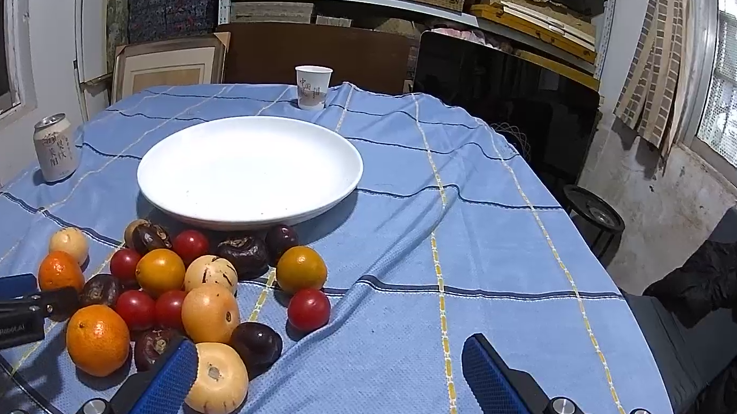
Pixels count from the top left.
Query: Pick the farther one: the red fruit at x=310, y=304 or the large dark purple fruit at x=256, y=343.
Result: red fruit
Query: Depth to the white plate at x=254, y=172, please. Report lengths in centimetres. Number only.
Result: 38.1
